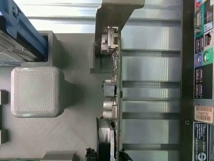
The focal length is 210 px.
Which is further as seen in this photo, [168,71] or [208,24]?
[168,71]

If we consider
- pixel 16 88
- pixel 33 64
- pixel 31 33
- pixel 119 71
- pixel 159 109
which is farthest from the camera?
pixel 159 109

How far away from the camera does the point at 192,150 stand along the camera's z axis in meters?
0.245

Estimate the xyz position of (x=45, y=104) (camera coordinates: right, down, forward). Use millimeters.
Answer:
(-33, 13, 110)

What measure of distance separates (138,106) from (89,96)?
0.064m

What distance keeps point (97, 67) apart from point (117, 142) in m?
0.127

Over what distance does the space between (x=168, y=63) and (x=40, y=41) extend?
0.526 feet

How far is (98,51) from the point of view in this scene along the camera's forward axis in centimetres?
21.9

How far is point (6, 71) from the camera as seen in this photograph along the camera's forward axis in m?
0.246

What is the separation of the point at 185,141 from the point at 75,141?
0.133 meters

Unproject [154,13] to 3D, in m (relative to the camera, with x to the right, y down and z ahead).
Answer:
(0.060, -0.085, 0.272)

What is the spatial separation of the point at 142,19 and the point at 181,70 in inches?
3.16

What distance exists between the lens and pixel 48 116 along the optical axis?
4.37 inches

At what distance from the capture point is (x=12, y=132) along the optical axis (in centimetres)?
24.1

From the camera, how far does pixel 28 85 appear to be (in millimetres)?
111

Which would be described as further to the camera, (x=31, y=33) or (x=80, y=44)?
(x=80, y=44)

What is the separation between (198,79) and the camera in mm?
242

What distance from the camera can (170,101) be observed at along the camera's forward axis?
265 mm

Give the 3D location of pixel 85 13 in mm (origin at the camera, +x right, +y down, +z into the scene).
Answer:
(-27, -85, 267)

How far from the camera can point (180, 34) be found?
0.269m

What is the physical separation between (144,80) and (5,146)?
0.624ft

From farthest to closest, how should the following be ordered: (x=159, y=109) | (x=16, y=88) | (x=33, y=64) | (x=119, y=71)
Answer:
(x=159, y=109), (x=33, y=64), (x=119, y=71), (x=16, y=88)

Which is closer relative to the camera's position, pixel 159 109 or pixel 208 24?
pixel 208 24
